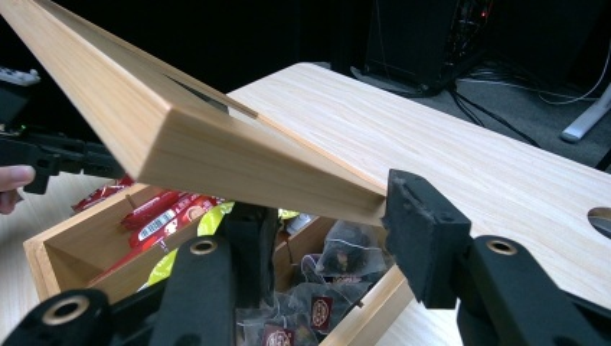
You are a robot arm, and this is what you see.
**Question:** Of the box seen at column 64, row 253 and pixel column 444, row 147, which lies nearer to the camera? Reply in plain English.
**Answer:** The box seen at column 64, row 253 is closest.

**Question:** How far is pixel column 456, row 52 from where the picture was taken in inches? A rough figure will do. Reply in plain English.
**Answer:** I'd say 67 inches.

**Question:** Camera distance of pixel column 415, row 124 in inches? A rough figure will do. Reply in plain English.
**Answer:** The camera is 18 inches from pixel column 415, row 124.

